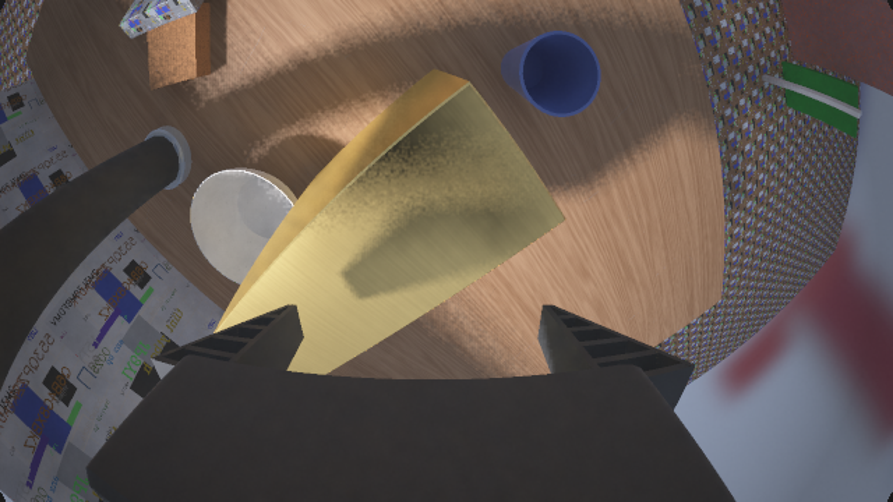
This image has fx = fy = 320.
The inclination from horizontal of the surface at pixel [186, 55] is 0°.
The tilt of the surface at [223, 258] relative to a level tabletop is 69°.
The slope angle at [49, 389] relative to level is 90°.
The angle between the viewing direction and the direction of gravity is 34°.
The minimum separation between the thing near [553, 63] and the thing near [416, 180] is 43 millimetres.
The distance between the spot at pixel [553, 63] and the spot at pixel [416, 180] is 275 millimetres.
